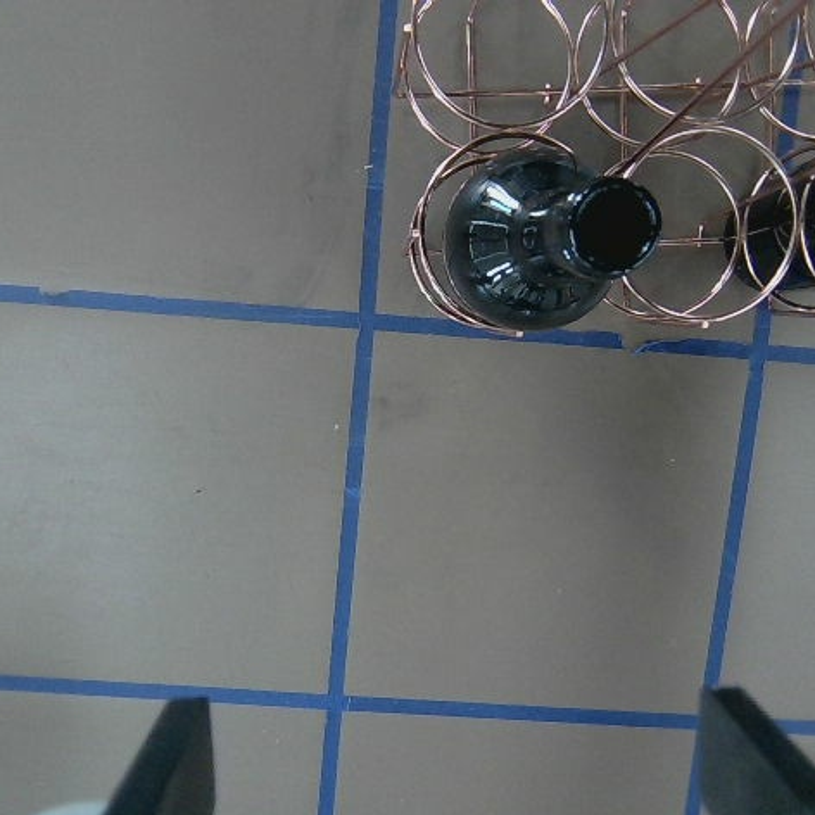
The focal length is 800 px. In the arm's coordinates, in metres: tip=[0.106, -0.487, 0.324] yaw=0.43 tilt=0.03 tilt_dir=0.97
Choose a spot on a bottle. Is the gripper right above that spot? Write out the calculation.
Bottle: pixel (530, 249)
Where the gripper would land: (398, 469)
Offset right in the image ≈ 0.041 m
Offset up in the image ≈ 0.107 m
Image right, in the arm's axes = (cos(yaw), sin(yaw)) = (cos(0.43), sin(0.43)) = (0.909, 0.417)
Image up, in the arm's axes = (-sin(yaw), cos(yaw)) = (-0.417, 0.909)
Move = offset right × image right + offset up × image up = 0.041 × (0.909, 0.417) + 0.107 × (-0.417, 0.909) = (-0.007, 0.114) m
Target = tip + move = (0.106, -0.487) + (-0.007, 0.114) = (0.099, -0.373) m
Distance to move = √((-0.007)² + 0.114²) = 0.114 m
Lined up (within 0.02 m)? 0.114 ≥ 0.02, so no
